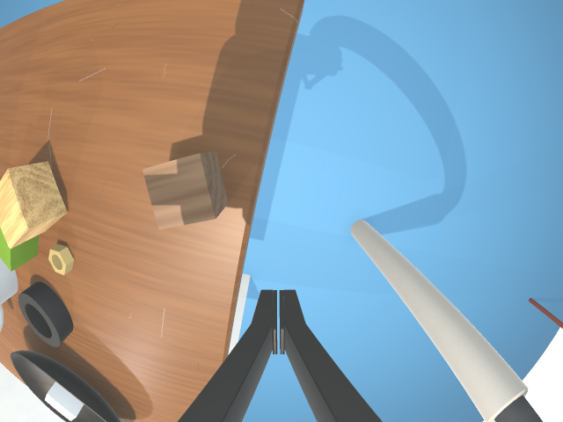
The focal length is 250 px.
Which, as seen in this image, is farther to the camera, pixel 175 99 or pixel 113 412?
pixel 113 412

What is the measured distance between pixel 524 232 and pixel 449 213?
834 millimetres

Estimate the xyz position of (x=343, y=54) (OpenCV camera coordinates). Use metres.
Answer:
(0.259, -0.653, 0.867)

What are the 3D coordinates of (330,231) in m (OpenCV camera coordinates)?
(0.214, 0.091, 1.065)

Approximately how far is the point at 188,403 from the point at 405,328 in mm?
1470

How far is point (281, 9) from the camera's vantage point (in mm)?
83

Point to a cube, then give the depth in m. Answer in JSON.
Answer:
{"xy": [186, 190], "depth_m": 0.080}

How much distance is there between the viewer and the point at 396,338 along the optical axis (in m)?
1.257

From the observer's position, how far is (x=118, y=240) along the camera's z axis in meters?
0.109

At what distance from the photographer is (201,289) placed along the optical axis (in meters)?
0.117

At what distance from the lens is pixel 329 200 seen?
1.028m

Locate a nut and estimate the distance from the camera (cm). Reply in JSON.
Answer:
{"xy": [64, 257], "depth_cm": 10.5}

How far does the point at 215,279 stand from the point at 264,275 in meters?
1.036

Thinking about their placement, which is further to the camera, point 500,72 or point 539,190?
point 539,190

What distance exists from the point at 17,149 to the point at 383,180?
1.114 m

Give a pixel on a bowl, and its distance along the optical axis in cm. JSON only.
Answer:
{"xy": [66, 381], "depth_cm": 11.2}

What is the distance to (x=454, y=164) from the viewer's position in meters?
0.992

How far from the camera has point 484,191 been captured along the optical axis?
1.028 metres

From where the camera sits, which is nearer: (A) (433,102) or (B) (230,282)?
(B) (230,282)

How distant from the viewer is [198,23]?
8.4 cm
